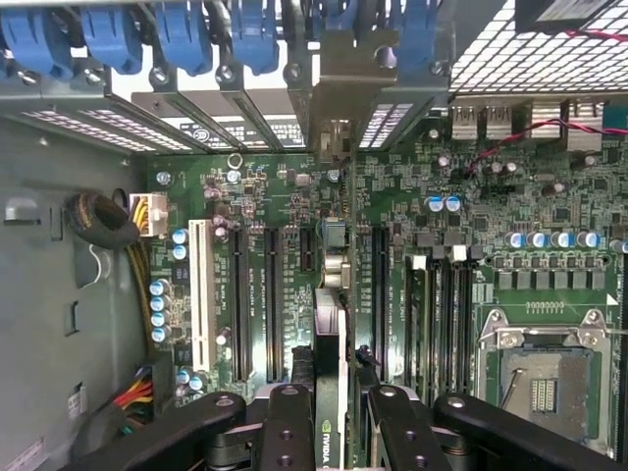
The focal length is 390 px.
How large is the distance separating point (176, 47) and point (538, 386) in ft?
0.812

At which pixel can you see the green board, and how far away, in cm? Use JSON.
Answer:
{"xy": [549, 196], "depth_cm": 21.7}

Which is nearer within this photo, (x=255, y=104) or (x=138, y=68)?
(x=138, y=68)

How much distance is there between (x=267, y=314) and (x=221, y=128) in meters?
0.111

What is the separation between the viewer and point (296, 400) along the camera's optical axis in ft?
0.330

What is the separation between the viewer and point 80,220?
0.537ft

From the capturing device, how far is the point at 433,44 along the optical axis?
4.00 inches

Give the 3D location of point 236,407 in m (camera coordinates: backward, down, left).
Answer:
(-0.096, 0.042, 0.019)

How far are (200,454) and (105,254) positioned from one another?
131mm

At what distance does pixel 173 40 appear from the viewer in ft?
0.330

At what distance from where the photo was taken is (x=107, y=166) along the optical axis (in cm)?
19.7

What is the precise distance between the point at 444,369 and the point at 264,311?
110 millimetres

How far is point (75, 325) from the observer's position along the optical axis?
6.82 inches

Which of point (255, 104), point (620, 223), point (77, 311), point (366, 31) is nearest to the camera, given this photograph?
point (366, 31)

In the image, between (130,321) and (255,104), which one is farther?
(130,321)

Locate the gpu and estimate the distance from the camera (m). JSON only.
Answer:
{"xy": [332, 373], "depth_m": 0.125}

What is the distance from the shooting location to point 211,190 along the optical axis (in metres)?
0.217

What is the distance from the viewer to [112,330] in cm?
20.2

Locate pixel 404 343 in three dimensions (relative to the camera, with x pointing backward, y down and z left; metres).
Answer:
(-0.225, 0.061, -0.053)
